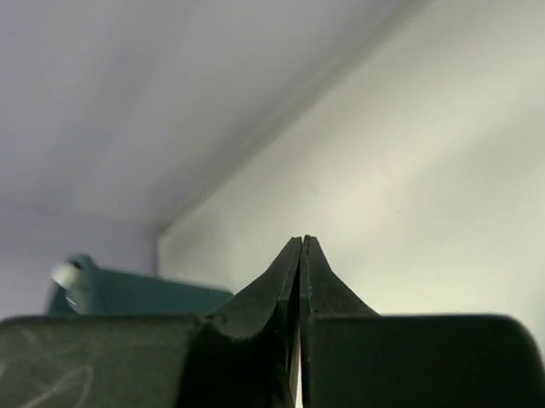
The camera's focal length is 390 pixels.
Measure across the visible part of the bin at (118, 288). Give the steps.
Real size ≈ 23.6 cm
Edges: (54, 284), (212, 287)
Apparent size = √((212 - 54)² + (287 - 284)²) = 158 px
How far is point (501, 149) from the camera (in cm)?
39.2
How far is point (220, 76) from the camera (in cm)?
60.5
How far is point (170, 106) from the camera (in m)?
0.643
